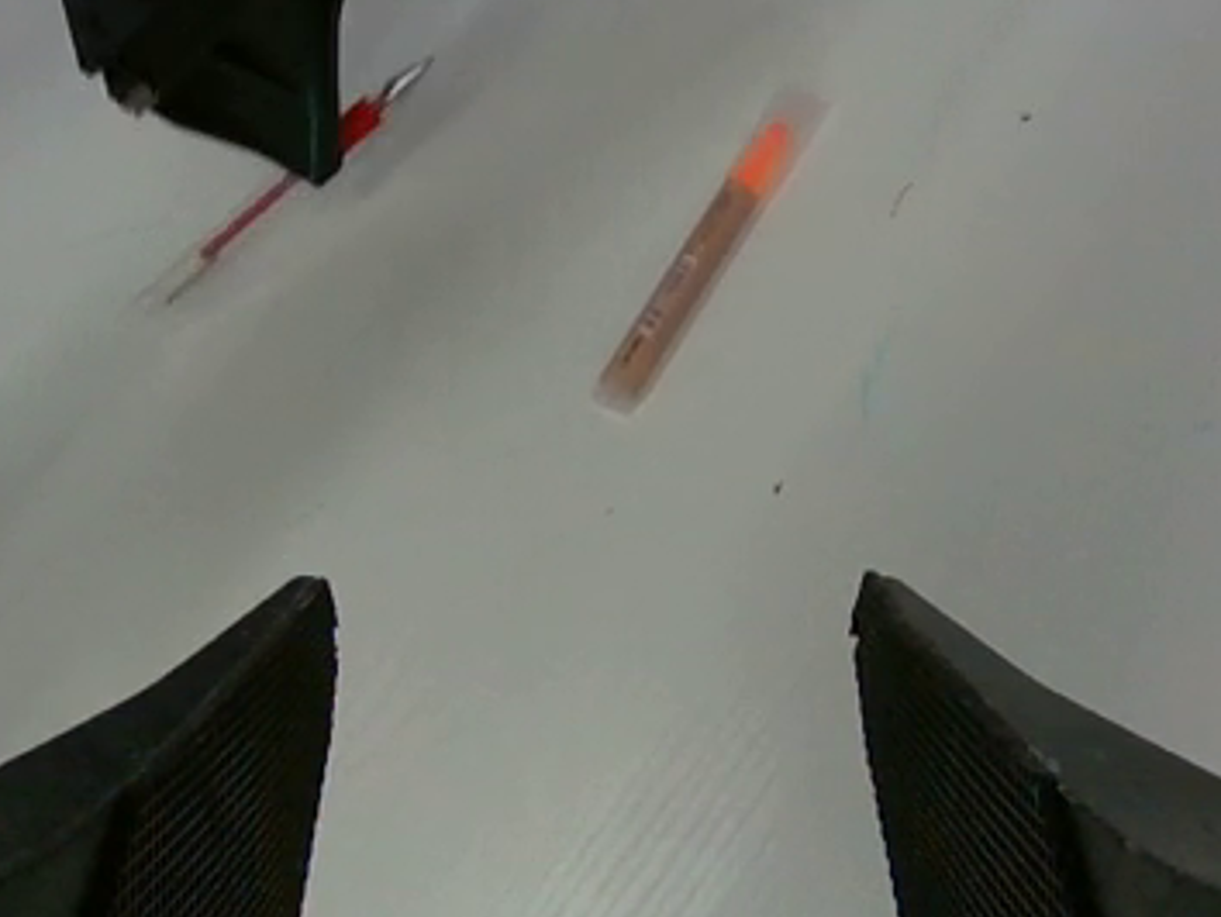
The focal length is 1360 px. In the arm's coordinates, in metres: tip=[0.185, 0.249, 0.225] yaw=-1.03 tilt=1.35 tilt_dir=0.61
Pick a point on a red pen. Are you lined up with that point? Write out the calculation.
Red pen: at (374, 112)
Where the gripper would land if it went straight down: (854, 888)
Gap right in the image ≈ -0.142 m
Gap up in the image ≈ 0.268 m
Image right, in the arm's axes = (cos(yaw), sin(yaw)) = (cos(-1.03), sin(-1.03)) = (0.515, -0.857)
Image up, in the arm's axes = (-sin(yaw), cos(yaw)) = (0.857, 0.515)
Move = gap right * image right + gap up * image up = -0.142 * (0.515, -0.857) + 0.268 * (0.857, 0.515) = (0.157, 0.260) m
Goal = tip + move = (0.185, 0.249) + (0.157, 0.260) = (0.342, 0.509) m
Length of the move = sqrt(0.157^2 + 0.260^2) = 0.304 m
Lined up (within 0.02 m)? 0.304 >= 0.02, so no
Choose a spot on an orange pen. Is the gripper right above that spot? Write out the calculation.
Orange pen: at (763, 163)
Where the gripper would land if it went straight down: (854, 888)
Gap right in the image ≈ -0.007 m
Gap up in the image ≈ 0.216 m
Image right, in the arm's axes = (cos(yaw), sin(yaw)) = (cos(-1.03), sin(-1.03)) = (0.515, -0.857)
Image up, in the arm's axes = (-sin(yaw), cos(yaw)) = (0.857, 0.515)
Move = gap right * image right + gap up * image up = -0.007 * (0.515, -0.857) + 0.216 * (0.857, 0.515) = (0.182, 0.117) m
Goal = tip + move = (0.185, 0.249) + (0.182, 0.117) = (0.367, 0.366) m
Length of the move = sqrt(0.182^2 + 0.117^2) = 0.216 m
Lined up (within 0.02 m)? 0.216 >= 0.02, so no
